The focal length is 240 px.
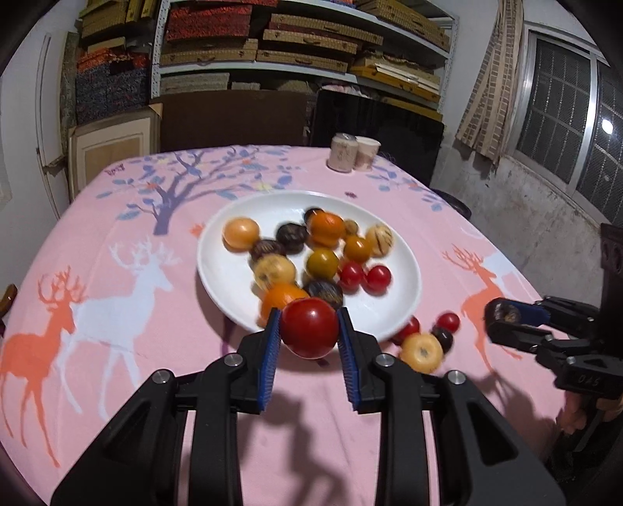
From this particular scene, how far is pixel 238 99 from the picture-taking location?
3.478 ft

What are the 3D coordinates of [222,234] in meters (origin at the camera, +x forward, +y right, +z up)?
(0.277, -0.103, 0.026)

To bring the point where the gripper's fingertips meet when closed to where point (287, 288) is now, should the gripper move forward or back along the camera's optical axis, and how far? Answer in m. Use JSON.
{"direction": "forward", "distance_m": 0.063}

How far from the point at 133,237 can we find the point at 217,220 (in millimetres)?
137

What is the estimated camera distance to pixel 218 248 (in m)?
0.262

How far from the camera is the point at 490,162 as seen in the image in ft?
3.796

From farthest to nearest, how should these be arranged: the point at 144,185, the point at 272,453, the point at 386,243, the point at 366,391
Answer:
the point at 144,185 > the point at 386,243 > the point at 272,453 > the point at 366,391

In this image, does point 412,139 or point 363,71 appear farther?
point 412,139

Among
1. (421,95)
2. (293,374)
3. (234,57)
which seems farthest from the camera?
(421,95)

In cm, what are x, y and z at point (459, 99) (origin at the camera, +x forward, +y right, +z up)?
(122.7, 113.0, 117.5)

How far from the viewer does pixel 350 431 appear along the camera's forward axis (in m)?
0.152

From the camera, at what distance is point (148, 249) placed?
26.2 cm

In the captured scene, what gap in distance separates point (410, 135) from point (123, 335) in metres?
1.730

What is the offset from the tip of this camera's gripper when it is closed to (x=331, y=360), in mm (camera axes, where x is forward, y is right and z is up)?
(71, 21, -59)

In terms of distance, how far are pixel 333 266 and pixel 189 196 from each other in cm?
28.9

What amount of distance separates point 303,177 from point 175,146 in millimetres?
1017

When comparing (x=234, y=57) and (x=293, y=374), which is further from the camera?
(x=234, y=57)

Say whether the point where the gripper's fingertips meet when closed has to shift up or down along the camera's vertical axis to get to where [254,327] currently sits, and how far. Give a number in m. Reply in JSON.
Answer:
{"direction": "down", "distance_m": 0.020}

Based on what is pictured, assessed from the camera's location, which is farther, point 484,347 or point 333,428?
point 484,347

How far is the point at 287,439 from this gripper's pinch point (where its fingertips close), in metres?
0.105

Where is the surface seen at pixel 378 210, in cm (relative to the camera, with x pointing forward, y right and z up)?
(43.8, 13.5, 8.7)

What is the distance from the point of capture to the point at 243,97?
106.2 cm

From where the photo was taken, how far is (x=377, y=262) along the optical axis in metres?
0.306

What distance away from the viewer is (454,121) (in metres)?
1.336

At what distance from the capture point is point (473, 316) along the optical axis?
263 millimetres

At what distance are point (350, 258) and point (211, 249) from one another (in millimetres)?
157

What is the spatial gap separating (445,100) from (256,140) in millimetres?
1486
